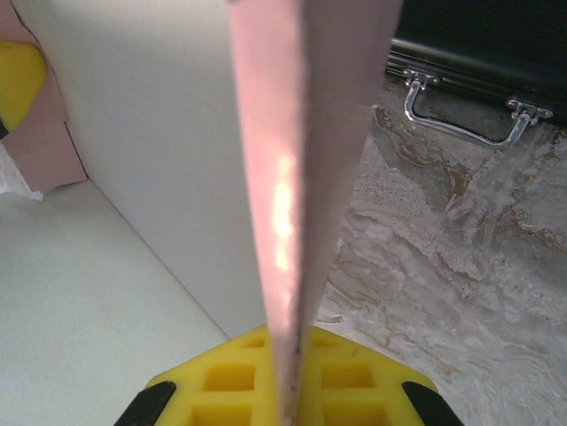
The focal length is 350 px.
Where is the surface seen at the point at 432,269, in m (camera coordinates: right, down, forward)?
(0.131, 0.049, 0.305)

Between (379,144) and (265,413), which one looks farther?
(379,144)

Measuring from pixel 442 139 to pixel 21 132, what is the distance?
325 millimetres

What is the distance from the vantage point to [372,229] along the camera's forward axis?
327 millimetres

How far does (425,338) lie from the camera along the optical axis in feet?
0.960

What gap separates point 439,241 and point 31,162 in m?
0.300

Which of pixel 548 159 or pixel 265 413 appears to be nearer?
pixel 265 413

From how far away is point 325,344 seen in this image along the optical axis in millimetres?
80

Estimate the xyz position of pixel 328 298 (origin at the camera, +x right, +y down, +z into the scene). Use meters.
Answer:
(0.040, 0.079, 0.322)

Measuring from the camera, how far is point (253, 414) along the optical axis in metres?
0.056

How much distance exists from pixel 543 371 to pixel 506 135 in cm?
20.1

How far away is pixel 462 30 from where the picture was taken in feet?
0.941

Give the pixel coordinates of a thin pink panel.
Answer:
[301,133]

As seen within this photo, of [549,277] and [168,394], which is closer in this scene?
[168,394]

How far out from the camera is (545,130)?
310mm

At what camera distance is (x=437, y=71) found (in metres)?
0.308

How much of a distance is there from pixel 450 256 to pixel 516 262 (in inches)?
2.02

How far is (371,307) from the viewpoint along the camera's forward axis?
1.017ft
